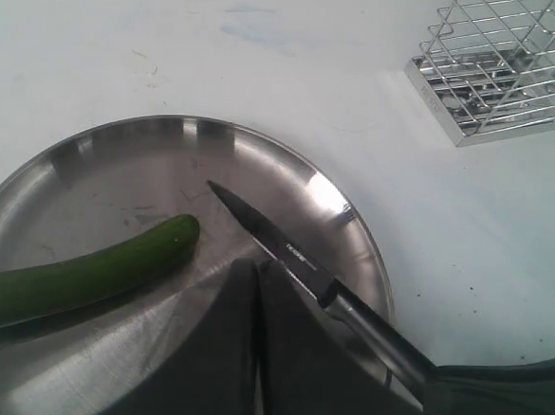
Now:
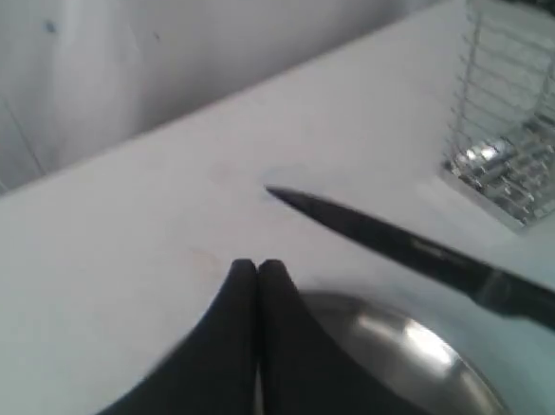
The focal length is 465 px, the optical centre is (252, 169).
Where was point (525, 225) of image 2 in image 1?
[465, 138]
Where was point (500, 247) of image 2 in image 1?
[432, 150]
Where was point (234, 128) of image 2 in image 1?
out of view
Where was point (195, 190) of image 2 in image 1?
[154, 1]
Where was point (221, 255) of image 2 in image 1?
[160, 68]
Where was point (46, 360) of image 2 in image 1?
out of view
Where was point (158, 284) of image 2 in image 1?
[84, 70]
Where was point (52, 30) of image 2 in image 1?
out of view
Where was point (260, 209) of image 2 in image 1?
[216, 42]
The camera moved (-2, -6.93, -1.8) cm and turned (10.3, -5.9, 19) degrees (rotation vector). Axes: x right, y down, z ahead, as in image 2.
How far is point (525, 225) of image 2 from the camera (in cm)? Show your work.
Same point in image 1: (465, 138)
Lens distortion: small
Without the rotation = (465, 138) rotated by (-10.3, 5.9, -19) degrees = (514, 142)
Shift in y = 142 − 225 = -83 px
Pixels from centre = 142 − 169 = -27 px
Depth = (focal length × move down − pixels from centre × move ahead) ÷ shift = (465 × (-6.93) − (-27) × (-1.8)) ÷ (-83) = (-3222.45 − 48.6) ÷ (-83) = -3271.05 ÷ (-83) = 39.4 cm
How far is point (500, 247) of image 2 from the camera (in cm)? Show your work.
Same point in image 1: (432, 150)
Lens distortion: small
Without the rotation = (432, 150) rotated by (-10.3, 5.9, -19) degrees = (485, 165)
Shift in y = 165 − 247 = -82 px
Pixels from centre = 165 − 169 = -4 px
Depth = (focal length × move down − pixels from centre × move ahead) ÷ shift = (465 × (-6.93) − (-4) × (-1.8)) ÷ (-82) = (-3222.45 − 7.2) ÷ (-82) = -3229.65 ÷ (-82) = 39.4 cm
